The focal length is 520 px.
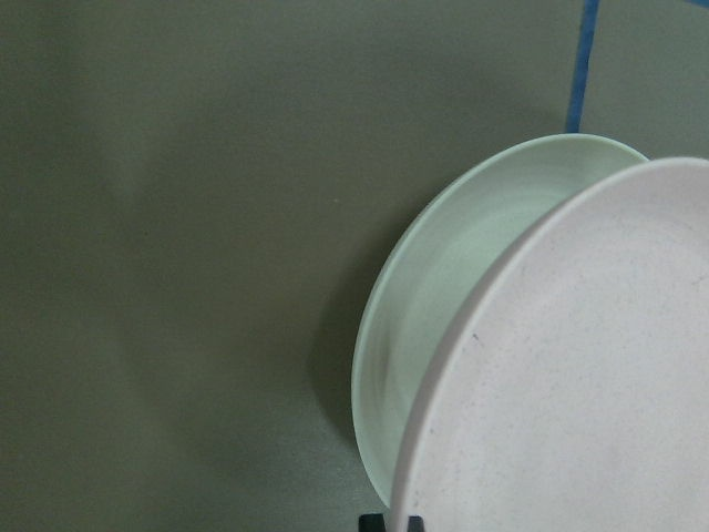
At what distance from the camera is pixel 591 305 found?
0.184 meters

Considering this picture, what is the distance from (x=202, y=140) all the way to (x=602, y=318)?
6.62 inches

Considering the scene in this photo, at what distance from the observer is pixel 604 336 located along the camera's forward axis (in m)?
0.189

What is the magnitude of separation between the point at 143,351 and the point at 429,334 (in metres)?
0.131

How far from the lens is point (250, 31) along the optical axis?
20.6cm

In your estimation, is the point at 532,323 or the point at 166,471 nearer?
the point at 532,323

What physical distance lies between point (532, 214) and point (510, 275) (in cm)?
11.4

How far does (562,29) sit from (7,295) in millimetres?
281

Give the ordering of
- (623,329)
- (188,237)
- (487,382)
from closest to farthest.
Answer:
1. (487,382)
2. (623,329)
3. (188,237)

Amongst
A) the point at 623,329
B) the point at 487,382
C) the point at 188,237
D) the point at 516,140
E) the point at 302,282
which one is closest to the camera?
the point at 487,382

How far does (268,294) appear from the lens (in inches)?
9.18

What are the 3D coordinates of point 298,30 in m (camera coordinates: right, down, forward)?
(-0.023, -0.099, 0.213)

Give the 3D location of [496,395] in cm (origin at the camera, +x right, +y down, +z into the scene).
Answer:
(4.7, 4.2, 17.0)

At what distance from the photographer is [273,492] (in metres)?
0.256

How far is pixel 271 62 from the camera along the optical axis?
21.1 cm

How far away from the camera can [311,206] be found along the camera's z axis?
232mm

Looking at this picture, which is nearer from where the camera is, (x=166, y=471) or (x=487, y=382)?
(x=487, y=382)

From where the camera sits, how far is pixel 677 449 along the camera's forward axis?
0.687 feet

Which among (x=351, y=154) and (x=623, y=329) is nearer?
(x=623, y=329)

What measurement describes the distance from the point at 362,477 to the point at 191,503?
8.8cm

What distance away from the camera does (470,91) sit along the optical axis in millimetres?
251

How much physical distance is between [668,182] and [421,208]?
108 millimetres

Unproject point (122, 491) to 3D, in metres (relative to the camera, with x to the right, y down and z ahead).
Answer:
(-0.102, 0.098, 0.226)
